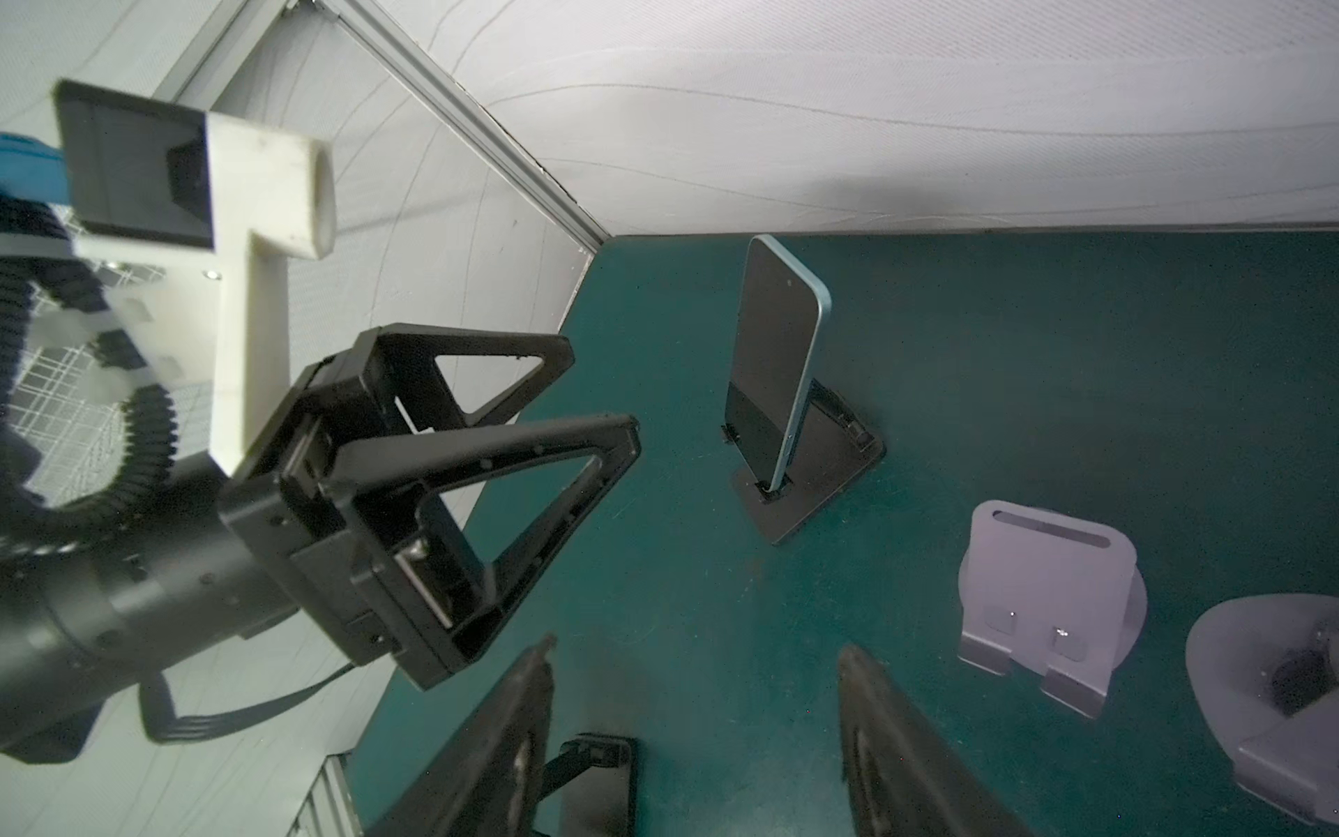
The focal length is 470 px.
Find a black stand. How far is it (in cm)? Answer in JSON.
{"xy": [839, 448], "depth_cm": 36.4}
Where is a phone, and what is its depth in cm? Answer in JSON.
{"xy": [783, 300], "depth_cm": 24.8}
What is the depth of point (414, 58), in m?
0.502
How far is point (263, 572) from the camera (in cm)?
14.1
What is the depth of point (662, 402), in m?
0.502
